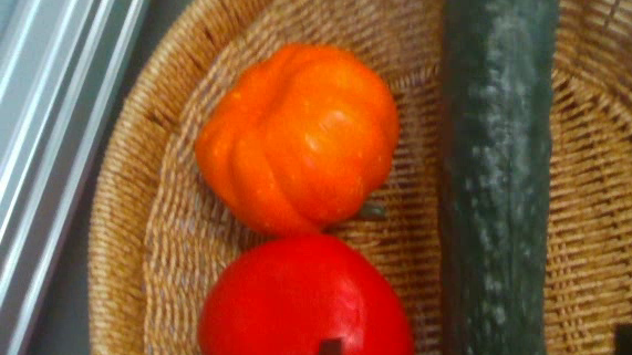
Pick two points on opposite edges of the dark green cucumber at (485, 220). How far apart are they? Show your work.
Actual size ≈ 3.0 cm
Edge pixels: (443, 219), (547, 222)
Size in the image = √((547 − 443)² + (222 − 219)²) = 104 px
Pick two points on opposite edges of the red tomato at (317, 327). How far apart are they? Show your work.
Actual size ≈ 7.3 cm
Edge pixels: (200, 320), (411, 333)
Size in the image = √((411 − 200)² + (333 − 320)²) = 211 px
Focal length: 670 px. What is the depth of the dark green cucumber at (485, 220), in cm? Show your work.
Depth = focal length × actual size / size in the image = 670 × 3.0 / 104 = 19.3 cm
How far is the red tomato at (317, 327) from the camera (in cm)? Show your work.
Depth = focal length × actual size / size in the image = 670 × 7.3 / 211 = 23.2 cm
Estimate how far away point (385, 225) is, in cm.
29.0
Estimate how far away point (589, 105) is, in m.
0.28
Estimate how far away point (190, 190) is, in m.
0.29
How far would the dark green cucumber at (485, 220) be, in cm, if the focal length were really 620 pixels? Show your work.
Depth = focal length × actual size / size in the image = 620 × 3.0 / 104 = 17.9 cm
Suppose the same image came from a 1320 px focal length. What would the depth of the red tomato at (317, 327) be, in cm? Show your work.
Depth = focal length × actual size / size in the image = 1320 × 7.3 / 211 = 45.7 cm
